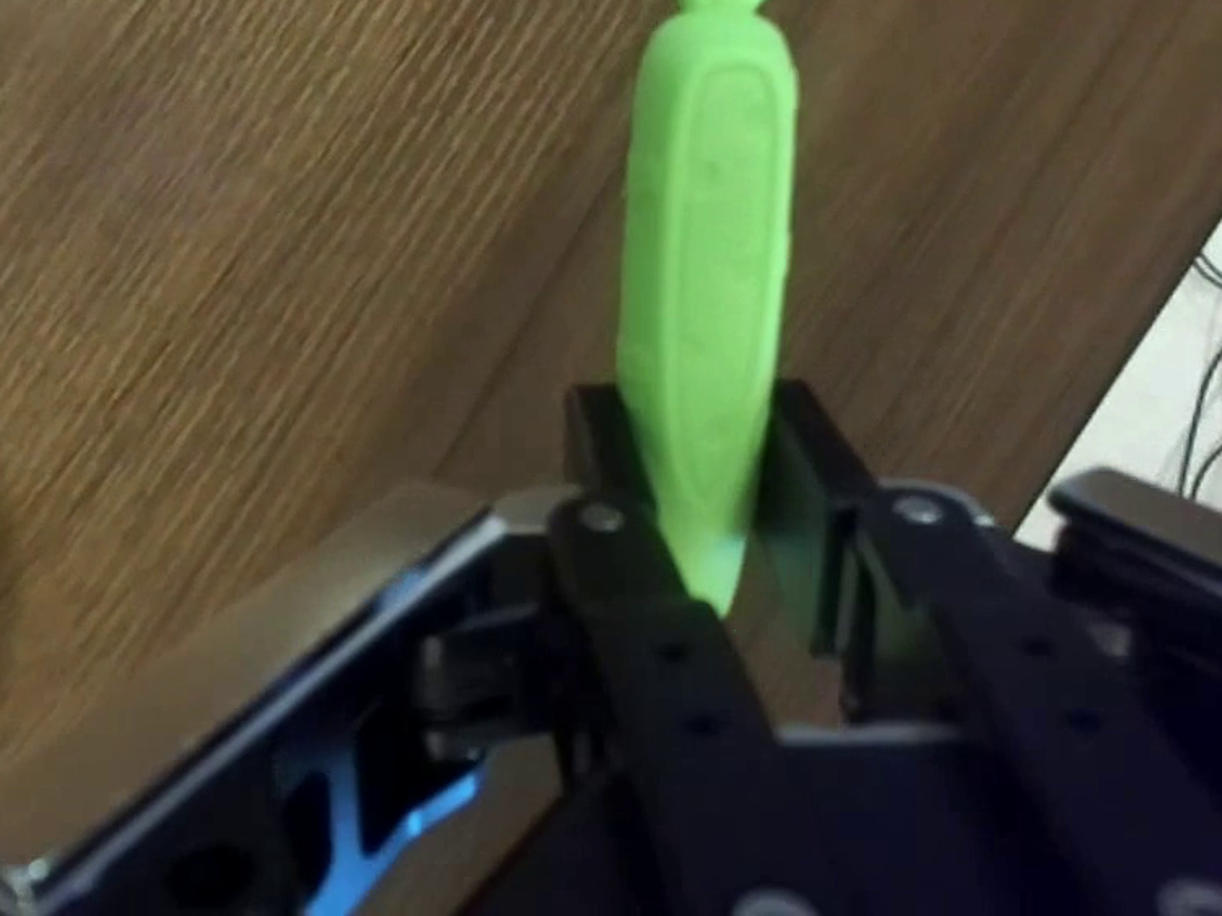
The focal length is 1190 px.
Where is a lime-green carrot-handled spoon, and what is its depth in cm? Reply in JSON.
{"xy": [713, 121], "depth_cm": 15.0}
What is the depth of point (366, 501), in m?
0.27
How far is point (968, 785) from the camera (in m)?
0.09
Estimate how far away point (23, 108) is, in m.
0.23
